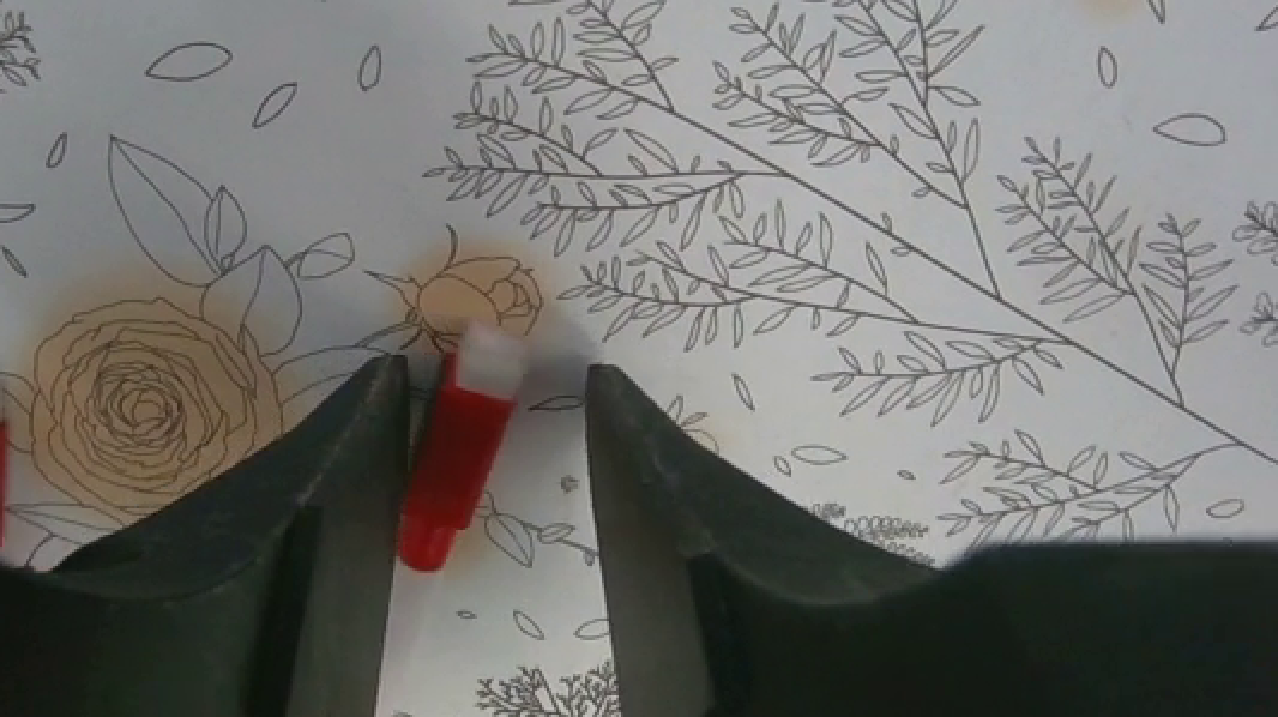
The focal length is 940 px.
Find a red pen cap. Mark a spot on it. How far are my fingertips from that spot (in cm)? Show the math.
Where the fingertips would meet: at (495, 381), depth ≈ 14.9 cm
Red pen cap: at (483, 372), depth ≈ 14.6 cm
Ahead = object depth − fingertip depth = 14.6 − 14.9 = -0.3 cm
Right of the fingertips ≈ -0.2 cm
Down from the fingertips ≈ -0.2 cm
Straight-line distance = √(ahead² + right² + down²) = √((-0.3)² + (-0.2)² + (-0.2)²) = 0.4 cm
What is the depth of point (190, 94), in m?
0.137
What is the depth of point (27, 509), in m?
0.157
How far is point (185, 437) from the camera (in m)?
0.154
